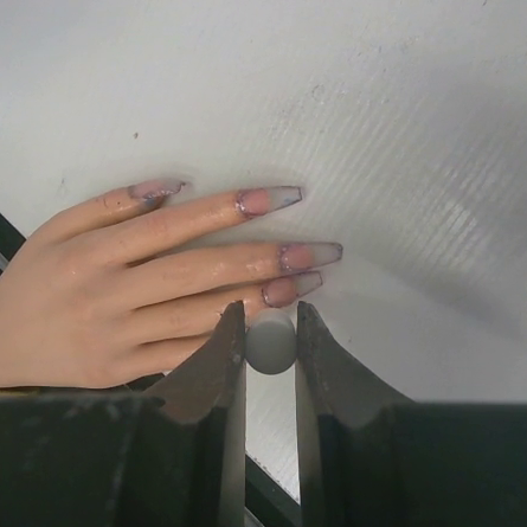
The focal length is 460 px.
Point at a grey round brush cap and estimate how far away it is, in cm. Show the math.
Pixel: (271, 346)
Opposite edges: (270, 309), (270, 374)
Span in the image = 374 − 309 = 65 px
True span ≈ 1.8 cm
Distance from the camera = focal length × true span / span in the image = 460 × 1.8 / 65 = 12.7 cm
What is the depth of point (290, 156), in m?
0.183
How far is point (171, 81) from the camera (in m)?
0.208
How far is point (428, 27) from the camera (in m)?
0.156
